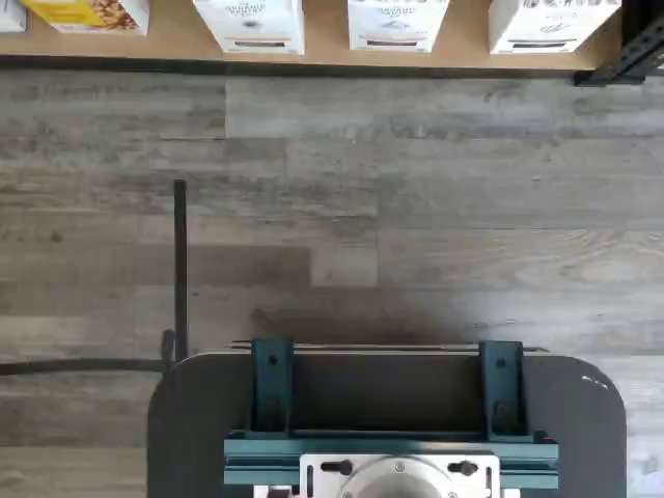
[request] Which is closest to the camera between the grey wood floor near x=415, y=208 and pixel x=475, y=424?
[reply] Looking at the grey wood floor near x=415, y=208 and pixel x=475, y=424, the camera sits closer to pixel x=475, y=424.
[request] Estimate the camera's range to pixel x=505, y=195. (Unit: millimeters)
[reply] The distance between the lens and pixel x=505, y=195 is 986mm.
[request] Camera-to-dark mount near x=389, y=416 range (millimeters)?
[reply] The dark mount near x=389, y=416 sits 651mm from the camera.
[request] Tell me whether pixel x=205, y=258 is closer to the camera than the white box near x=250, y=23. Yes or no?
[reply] No.
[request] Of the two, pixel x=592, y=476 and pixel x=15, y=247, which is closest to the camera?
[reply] Between pixel x=592, y=476 and pixel x=15, y=247, the one that comes first in depth is pixel x=592, y=476.
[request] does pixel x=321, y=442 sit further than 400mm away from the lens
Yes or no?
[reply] Yes.
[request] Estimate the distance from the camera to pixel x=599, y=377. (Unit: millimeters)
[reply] From the viewpoint of this photo, pixel x=599, y=377 is 659mm away.
